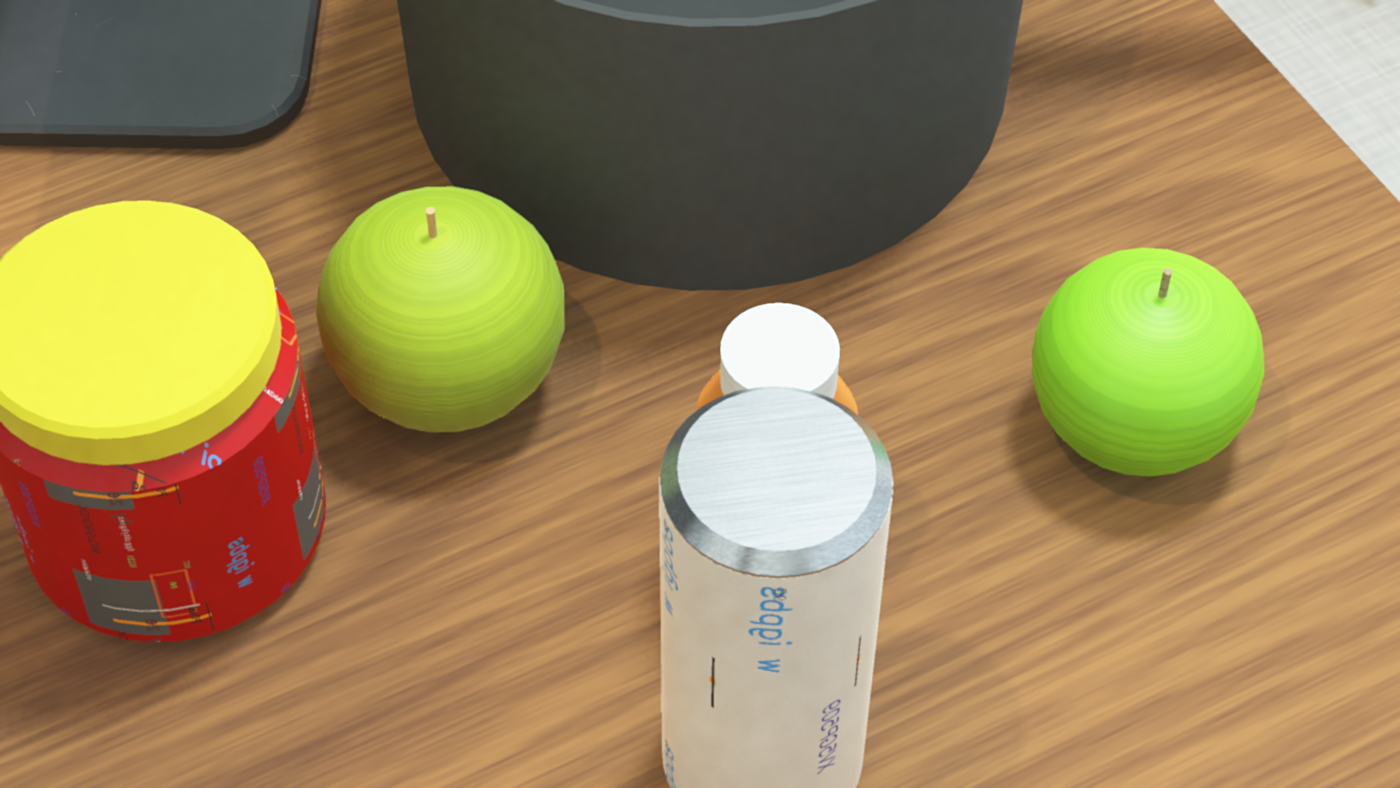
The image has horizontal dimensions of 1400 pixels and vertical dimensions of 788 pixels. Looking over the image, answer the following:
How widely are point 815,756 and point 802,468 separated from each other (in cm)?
9.3

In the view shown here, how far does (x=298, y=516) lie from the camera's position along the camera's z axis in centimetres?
71.9

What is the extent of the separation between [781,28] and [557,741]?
0.659ft

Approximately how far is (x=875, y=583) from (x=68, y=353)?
21.3cm

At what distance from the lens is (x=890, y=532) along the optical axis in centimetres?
75.2

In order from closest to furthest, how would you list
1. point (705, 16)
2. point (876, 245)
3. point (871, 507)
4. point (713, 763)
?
point (871, 507) < point (713, 763) < point (876, 245) < point (705, 16)

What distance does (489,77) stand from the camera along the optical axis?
0.763 m

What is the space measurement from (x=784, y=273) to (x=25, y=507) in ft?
0.787

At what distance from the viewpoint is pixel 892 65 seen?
745mm

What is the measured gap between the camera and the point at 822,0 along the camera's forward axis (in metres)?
0.876

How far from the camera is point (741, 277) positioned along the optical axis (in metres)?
0.801

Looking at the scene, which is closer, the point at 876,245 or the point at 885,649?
the point at 885,649

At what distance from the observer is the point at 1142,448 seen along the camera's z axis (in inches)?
28.78

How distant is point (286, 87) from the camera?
2.762 feet

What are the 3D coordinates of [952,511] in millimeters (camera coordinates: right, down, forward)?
(72, 33, 757)

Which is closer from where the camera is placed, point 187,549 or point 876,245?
point 187,549

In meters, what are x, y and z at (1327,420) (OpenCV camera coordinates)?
(0.184, 0.008, 0.777)
